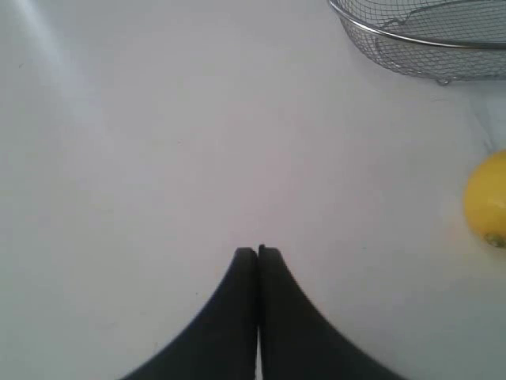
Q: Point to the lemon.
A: (487, 198)
